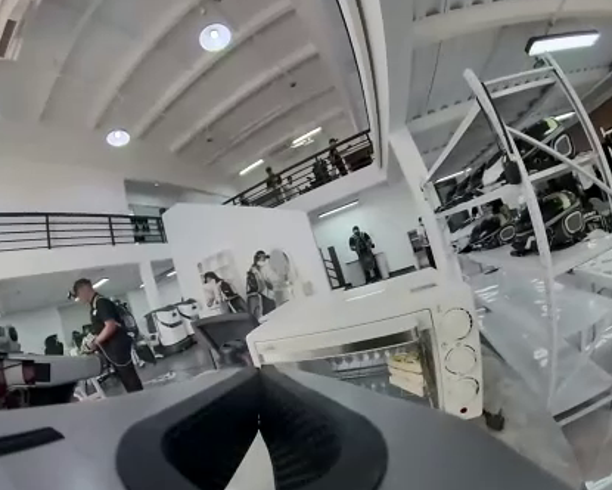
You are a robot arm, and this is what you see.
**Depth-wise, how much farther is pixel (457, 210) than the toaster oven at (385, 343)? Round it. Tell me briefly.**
About 1.4 metres further away.

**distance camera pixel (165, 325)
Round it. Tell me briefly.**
Its depth is about 3.8 metres.

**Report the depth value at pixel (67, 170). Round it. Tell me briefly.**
Looks like 3.1 metres.

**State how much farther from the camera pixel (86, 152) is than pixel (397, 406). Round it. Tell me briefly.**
About 3.4 metres.

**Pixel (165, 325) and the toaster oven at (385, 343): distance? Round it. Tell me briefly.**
It comes to 4.8 metres.

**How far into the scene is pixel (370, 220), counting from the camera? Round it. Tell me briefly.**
About 5.2 metres.

